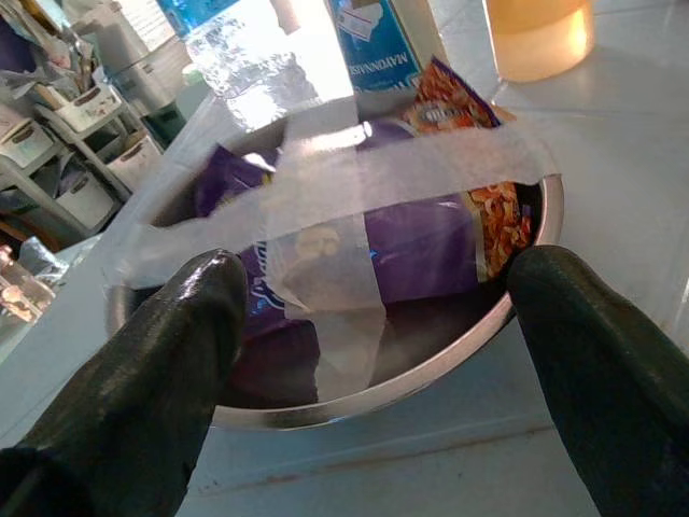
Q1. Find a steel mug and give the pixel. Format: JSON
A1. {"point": null}

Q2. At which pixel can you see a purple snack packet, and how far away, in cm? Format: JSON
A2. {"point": [409, 242], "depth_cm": 12.1}

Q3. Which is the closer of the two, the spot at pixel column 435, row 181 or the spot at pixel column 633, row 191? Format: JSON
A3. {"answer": "spot at pixel column 435, row 181"}

